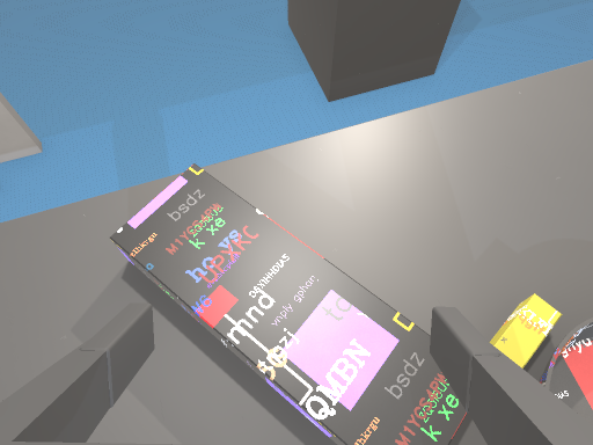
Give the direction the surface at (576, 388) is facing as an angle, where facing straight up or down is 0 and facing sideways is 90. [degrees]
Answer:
0
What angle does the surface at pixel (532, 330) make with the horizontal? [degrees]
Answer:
0
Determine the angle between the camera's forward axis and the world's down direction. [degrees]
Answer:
28
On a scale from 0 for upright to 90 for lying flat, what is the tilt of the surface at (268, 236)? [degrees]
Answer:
90
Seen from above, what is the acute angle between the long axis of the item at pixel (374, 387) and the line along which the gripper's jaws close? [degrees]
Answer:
38
